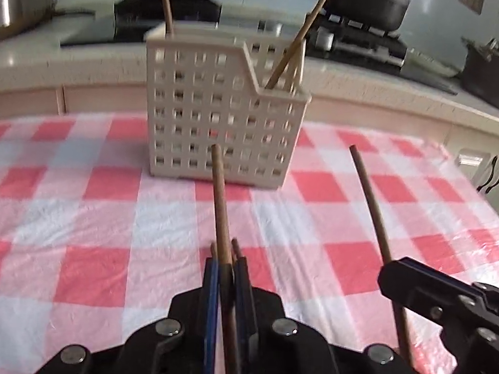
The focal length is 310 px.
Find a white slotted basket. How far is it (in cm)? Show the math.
Pixel: (223, 114)
Endpoints: (147, 97), (304, 114)
Span in pixels = √((304 - 147)² + (114 - 97)²) = 158 px
Actual span ≈ 14.3 cm
Distance from the camera = focal length · actual span / span in pixels = 310 · 14.3 / 158 = 28.1 cm
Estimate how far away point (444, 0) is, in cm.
83.3
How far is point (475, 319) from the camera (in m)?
0.076
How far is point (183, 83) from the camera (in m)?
0.253
